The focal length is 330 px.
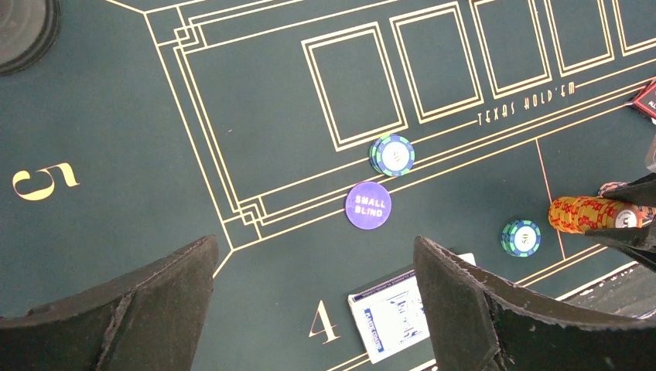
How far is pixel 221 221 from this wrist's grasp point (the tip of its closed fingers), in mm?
181

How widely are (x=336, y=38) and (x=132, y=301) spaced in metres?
0.294

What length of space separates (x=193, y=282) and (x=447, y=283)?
0.088m

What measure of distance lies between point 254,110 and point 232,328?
0.670 ft

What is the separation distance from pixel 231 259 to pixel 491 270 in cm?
27.8

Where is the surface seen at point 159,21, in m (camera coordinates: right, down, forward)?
(-0.149, -0.143, 0.281)

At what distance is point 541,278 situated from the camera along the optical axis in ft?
1.259

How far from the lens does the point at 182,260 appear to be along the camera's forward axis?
111 mm

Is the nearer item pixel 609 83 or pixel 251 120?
pixel 251 120

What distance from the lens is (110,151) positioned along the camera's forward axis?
0.917 feet

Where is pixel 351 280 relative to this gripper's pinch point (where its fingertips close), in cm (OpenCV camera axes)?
(2.6, 6.9, 18.5)

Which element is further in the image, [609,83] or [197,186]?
[609,83]

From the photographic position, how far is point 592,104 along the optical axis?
0.383 m

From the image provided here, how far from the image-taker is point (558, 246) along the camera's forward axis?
1.266ft

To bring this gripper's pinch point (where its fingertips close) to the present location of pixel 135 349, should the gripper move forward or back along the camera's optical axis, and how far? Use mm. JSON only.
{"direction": "back", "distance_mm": 65}

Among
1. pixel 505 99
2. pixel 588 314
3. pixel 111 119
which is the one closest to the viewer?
pixel 588 314

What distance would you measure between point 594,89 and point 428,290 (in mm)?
404

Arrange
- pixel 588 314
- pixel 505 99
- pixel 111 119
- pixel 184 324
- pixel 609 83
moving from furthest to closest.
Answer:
pixel 609 83 → pixel 505 99 → pixel 111 119 → pixel 184 324 → pixel 588 314

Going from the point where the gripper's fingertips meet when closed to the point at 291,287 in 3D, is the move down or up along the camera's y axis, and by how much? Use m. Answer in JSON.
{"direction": "down", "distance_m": 0.071}

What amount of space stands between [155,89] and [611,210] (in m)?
0.437

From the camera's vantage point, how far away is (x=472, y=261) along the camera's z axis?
342 mm

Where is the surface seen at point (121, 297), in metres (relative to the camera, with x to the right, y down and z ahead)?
(-0.052, 0.027, 0.080)

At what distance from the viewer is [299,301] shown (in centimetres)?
32.3

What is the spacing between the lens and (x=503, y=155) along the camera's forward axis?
0.362 m

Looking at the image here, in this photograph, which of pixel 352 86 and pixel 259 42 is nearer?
pixel 259 42

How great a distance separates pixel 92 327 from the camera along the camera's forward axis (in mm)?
68

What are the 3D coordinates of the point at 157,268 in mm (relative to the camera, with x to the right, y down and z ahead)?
(-54, 25, 101)
